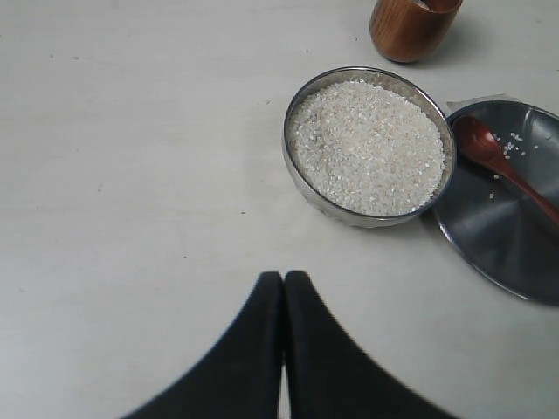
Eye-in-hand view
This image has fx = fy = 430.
Figure out the distance from the fingertips to the bowl near (x=301, y=187). Answer: Roughly 212 mm.
Figure out the distance from the fingertips to the spoon near (x=500, y=165). Answer: Roughly 350 mm.
